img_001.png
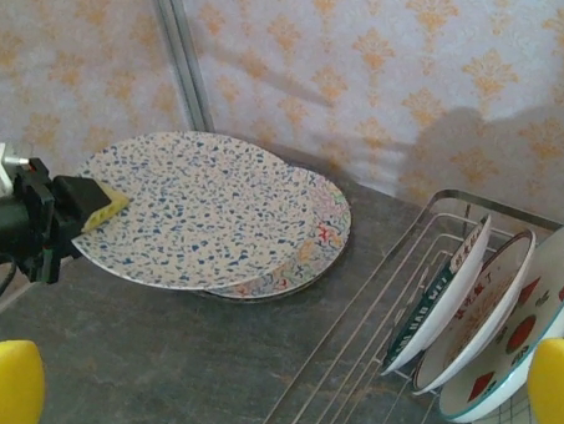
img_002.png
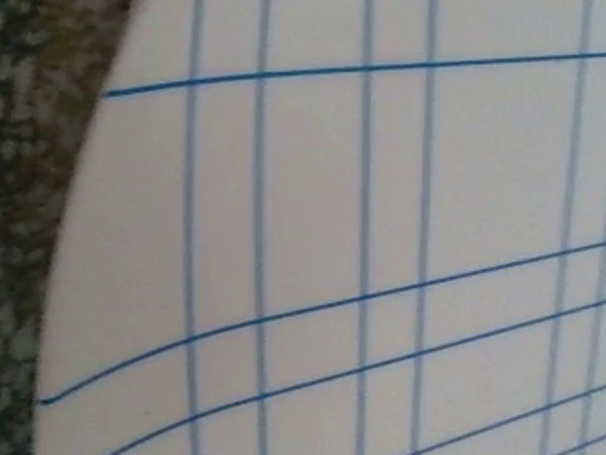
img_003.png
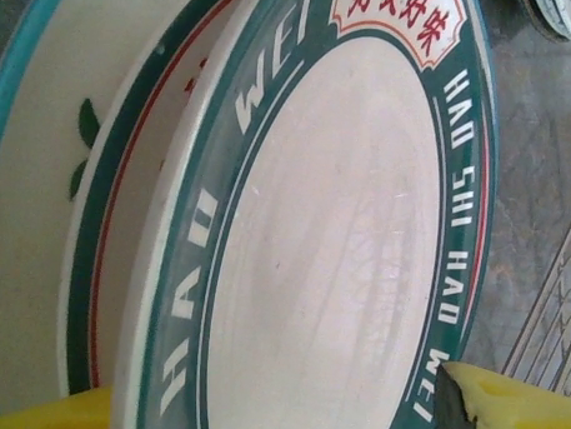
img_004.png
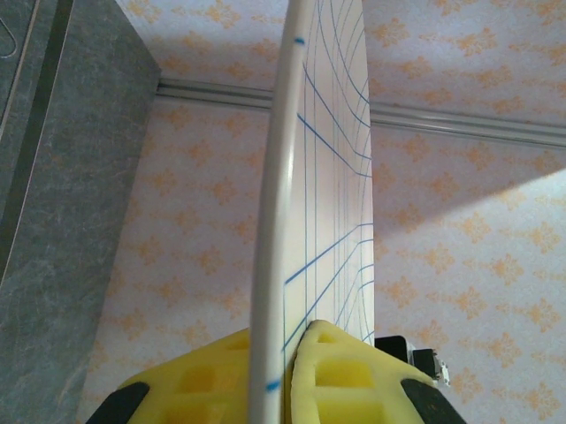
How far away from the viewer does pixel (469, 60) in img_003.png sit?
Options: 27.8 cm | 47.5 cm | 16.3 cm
16.3 cm
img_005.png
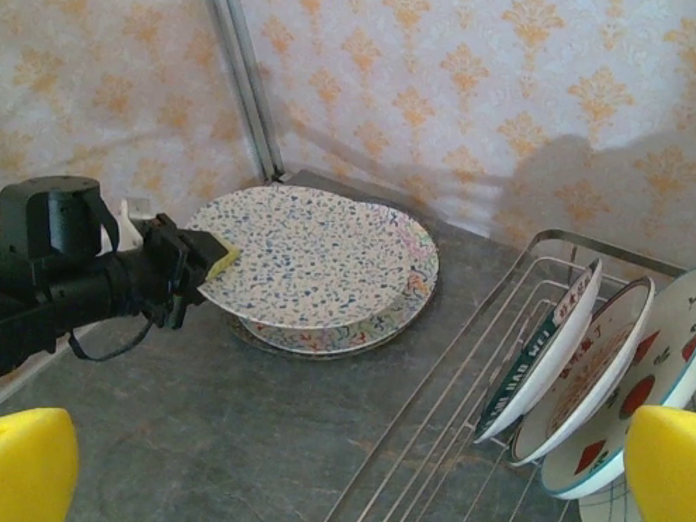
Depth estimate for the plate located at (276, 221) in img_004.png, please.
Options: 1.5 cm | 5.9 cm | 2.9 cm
5.9 cm
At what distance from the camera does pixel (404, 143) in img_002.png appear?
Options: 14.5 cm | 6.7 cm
14.5 cm
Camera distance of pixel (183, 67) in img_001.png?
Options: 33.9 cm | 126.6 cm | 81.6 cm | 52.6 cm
81.6 cm
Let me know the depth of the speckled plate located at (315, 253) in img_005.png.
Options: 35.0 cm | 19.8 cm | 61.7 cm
61.7 cm
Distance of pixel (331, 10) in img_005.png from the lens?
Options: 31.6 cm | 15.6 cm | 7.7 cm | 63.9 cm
63.9 cm
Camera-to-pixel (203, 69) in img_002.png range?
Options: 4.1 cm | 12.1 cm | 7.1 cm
12.1 cm
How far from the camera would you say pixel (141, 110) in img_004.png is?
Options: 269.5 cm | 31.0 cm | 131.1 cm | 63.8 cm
63.8 cm
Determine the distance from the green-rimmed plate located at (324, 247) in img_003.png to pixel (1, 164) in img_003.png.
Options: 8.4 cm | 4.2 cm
8.4 cm
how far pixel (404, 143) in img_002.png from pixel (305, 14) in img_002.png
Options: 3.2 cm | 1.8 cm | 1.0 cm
3.2 cm
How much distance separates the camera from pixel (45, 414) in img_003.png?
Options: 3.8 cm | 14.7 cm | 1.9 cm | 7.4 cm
7.4 cm
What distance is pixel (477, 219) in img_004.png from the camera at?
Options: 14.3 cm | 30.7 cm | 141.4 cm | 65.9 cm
65.9 cm
